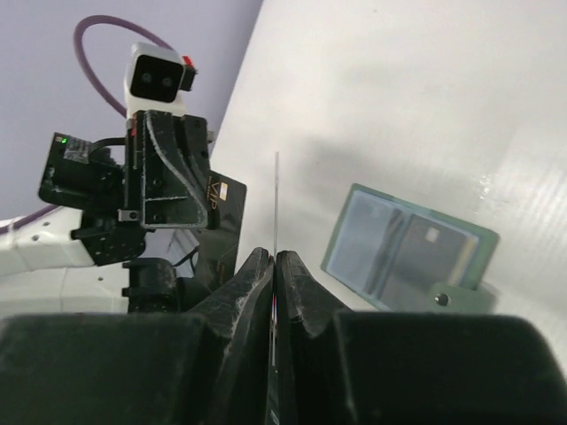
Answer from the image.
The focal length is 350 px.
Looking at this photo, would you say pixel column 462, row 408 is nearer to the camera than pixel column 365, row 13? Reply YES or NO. YES
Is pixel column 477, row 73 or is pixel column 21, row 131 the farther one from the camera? pixel column 21, row 131
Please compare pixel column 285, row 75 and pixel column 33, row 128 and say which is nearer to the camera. pixel column 285, row 75
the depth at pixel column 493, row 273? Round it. 25 centimetres
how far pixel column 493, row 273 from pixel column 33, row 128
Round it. 76 centimetres
